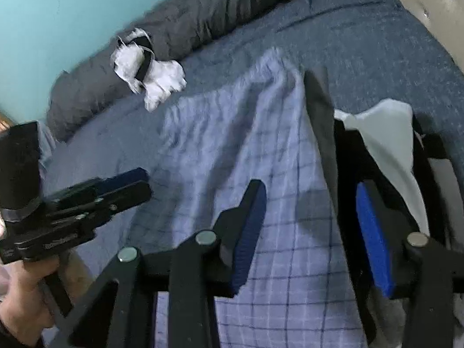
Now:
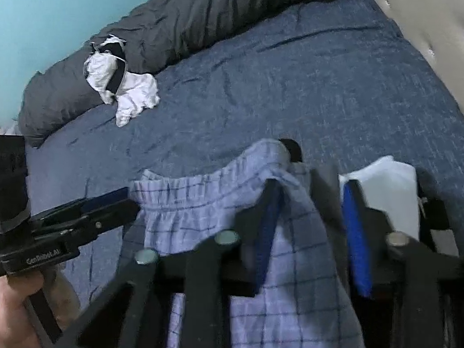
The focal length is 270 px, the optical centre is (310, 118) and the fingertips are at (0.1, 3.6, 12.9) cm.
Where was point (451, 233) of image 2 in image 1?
[449, 164]
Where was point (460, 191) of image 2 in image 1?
[456, 128]
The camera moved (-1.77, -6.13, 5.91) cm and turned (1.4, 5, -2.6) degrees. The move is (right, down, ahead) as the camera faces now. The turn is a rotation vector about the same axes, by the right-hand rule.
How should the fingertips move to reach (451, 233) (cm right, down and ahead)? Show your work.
In image 1: (449, 164)
Lens distortion: too large to triangulate
Estimated depth ≈ 26.3 cm
Right of the camera ≈ 16.5 cm
Down from the camera ≈ 13.5 cm
From the fingertips = (right, down, depth) − fingertips = (16.5, 13.5, 26.3) − (0.1, 3.6, 12.9) = (16.4, 9.9, 13.4) cm
Would the fingertips close on that exact spot? no
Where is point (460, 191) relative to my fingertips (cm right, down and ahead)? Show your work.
In image 1: (456, 128)
Lens distortion: too large to triangulate
Estimated depth ≈ 30.5 cm
Right of the camera ≈ 19.7 cm
Down from the camera ≈ 9.6 cm
From the fingertips = (right, down, depth) − fingertips = (19.7, 9.6, 30.5) − (0.1, 3.6, 12.9) = (19.6, 6.0, 17.6) cm
Would the fingertips close on that exact spot? no
